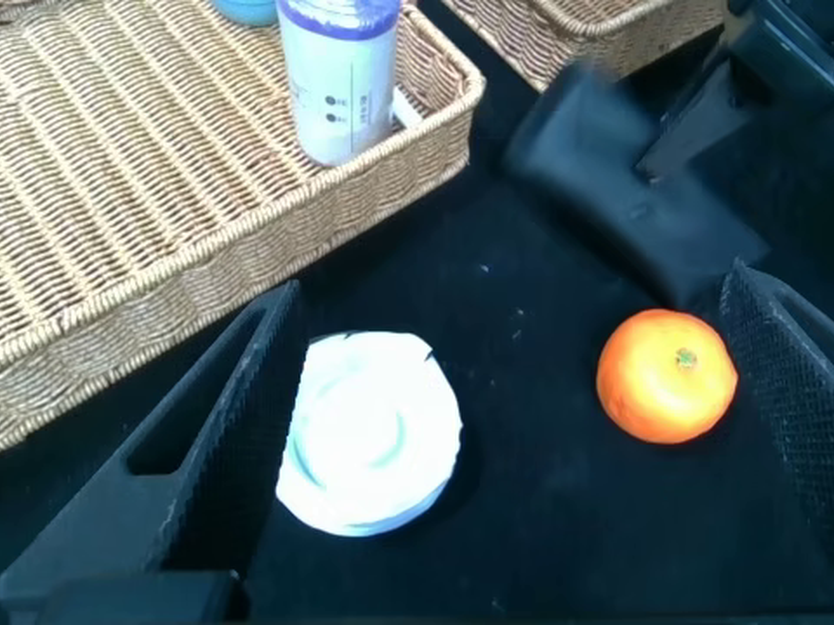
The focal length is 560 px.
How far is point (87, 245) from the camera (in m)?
0.33
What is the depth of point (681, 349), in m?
0.30
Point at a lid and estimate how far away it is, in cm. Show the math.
Location: (369, 433)
Edge pixels: (352, 535), (398, 334)
Span in the image = √((398 - 352)² + (535 - 334)²) = 206 px
Real span ≈ 10.2 cm
Distance = focal length · real span / span in the image = 560 · 10.2 / 206 = 27.7 cm
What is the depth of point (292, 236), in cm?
32.2
